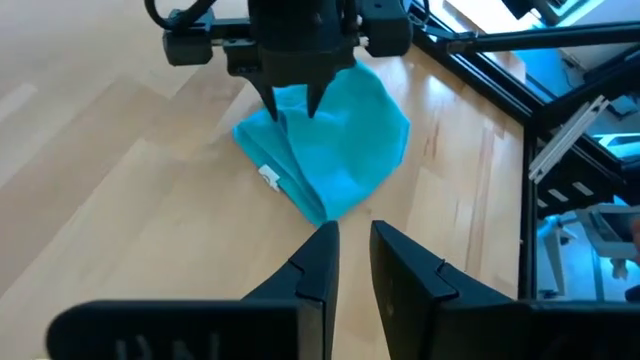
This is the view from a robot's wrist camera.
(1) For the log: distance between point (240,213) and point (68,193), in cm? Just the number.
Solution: 13.4
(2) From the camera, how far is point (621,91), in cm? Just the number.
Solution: 46.2
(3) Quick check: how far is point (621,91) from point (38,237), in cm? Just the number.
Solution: 69.9
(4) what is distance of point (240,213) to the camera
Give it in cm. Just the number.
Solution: 30.1
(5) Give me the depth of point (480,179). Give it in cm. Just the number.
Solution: 47.1
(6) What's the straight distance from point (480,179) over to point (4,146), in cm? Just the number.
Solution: 52.4
